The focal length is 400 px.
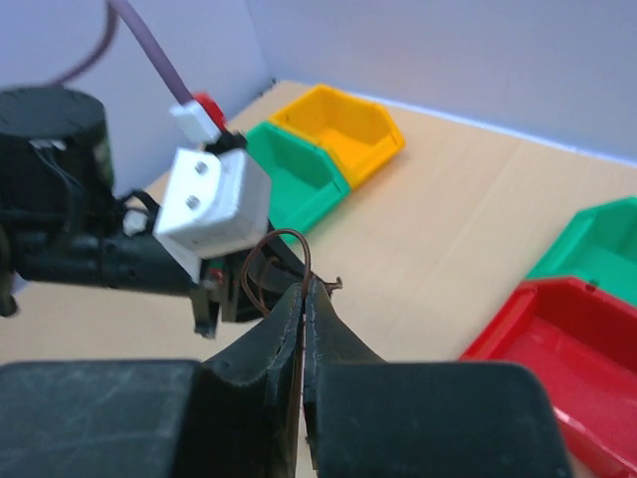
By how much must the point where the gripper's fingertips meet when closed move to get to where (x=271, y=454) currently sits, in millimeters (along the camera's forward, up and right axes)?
(-85, -16, -3)

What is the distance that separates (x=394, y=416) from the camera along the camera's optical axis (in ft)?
0.102

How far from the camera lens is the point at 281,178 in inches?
24.68

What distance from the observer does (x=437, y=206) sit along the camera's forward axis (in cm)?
53.1

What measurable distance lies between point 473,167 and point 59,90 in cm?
50.6

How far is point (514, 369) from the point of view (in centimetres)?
3.4

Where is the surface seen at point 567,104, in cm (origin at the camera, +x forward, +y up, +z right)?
(51.7, 18.3, 32.9)

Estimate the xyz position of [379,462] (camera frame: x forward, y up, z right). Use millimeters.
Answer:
(29, -16, 4)

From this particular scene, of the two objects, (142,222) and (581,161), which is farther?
(581,161)

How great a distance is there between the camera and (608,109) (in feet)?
1.606

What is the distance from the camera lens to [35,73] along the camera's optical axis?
556 millimetres

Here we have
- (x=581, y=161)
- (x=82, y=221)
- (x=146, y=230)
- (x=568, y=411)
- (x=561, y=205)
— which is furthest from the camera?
(x=581, y=161)

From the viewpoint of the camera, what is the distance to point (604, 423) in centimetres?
33.6

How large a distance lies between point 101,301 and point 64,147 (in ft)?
1.400

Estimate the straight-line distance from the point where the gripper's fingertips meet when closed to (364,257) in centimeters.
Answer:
35.9

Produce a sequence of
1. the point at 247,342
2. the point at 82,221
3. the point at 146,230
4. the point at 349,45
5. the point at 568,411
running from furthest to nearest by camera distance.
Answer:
the point at 349,45, the point at 568,411, the point at 146,230, the point at 82,221, the point at 247,342

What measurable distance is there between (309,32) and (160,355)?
0.604 meters

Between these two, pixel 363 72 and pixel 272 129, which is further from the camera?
pixel 363 72

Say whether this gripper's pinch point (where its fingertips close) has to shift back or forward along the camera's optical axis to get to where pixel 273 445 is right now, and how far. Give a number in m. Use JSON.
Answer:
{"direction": "back", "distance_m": 0.088}

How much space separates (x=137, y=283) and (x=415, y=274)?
32.4 cm

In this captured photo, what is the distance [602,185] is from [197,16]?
70.2cm

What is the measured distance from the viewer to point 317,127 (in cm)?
67.4

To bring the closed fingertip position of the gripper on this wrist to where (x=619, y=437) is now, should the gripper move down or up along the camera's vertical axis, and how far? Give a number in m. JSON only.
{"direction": "down", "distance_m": 0.146}

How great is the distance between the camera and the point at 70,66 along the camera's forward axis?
58.4 cm

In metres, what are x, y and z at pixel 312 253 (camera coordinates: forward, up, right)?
(0.524, -0.016, -0.011)

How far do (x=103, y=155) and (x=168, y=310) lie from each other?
1.133ft

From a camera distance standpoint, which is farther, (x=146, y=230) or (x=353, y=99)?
(x=353, y=99)
